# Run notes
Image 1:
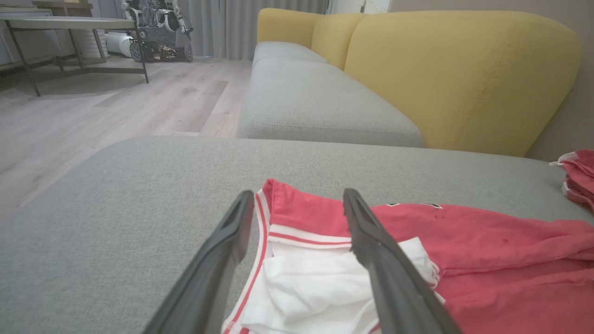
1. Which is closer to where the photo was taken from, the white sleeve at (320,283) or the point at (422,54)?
white sleeve at (320,283)
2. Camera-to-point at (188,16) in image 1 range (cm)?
298.7
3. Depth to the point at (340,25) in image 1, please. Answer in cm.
162.1
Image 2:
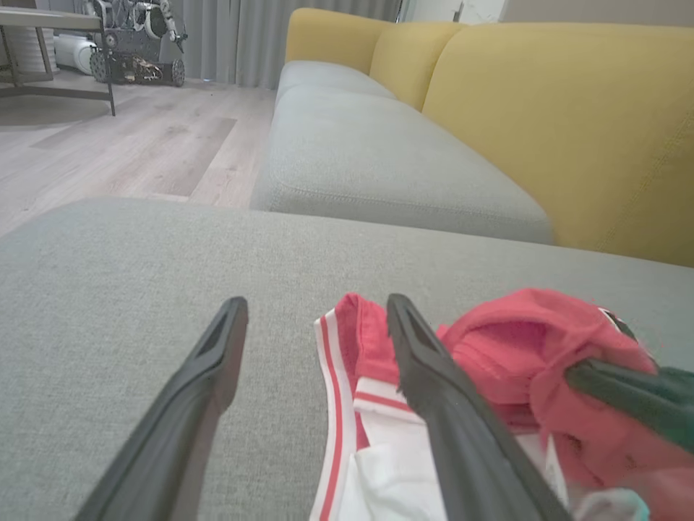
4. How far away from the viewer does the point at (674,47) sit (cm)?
59.5
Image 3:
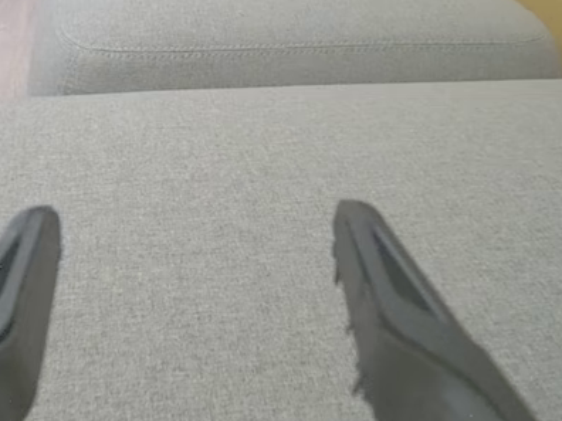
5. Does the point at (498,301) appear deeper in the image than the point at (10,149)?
No
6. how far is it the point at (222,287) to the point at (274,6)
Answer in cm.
47.2
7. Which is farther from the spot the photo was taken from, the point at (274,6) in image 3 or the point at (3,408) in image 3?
point at (274,6) in image 3
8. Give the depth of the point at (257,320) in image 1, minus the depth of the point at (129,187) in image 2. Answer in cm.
-102.8
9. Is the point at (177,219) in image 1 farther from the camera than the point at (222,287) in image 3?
No
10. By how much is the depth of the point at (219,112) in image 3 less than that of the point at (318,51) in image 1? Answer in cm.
172.5
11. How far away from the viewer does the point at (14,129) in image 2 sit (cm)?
144.4
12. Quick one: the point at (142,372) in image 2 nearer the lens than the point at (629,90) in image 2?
Yes
